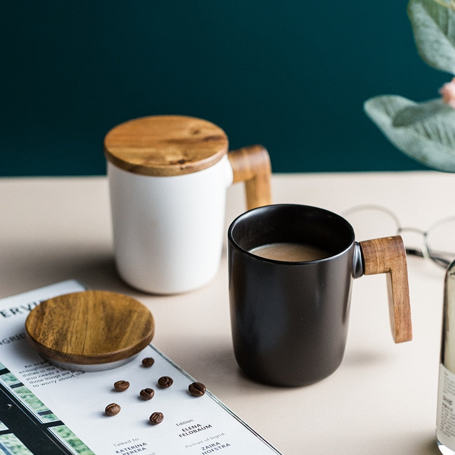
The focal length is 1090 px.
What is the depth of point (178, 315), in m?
0.800
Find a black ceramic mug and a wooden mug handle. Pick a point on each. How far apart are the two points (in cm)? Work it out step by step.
Black ceramic mug: pixel (303, 291), depth ≈ 67.8 cm
Wooden mug handle: pixel (396, 280), depth ≈ 72.7 cm
Gap across the image ≈ 6.6 cm
Depth gap = 72.7 − 67.8 = 4.9 cm
Total distance = √(gap across the image² + depth gap²) = √(6.6² + 4.9²) = 8.2 cm
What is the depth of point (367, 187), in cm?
99.2
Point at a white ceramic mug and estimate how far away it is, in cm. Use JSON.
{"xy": [176, 199], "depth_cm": 78.3}
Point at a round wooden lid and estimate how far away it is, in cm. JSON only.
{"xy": [90, 329], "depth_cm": 74.3}
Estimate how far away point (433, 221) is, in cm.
93.3
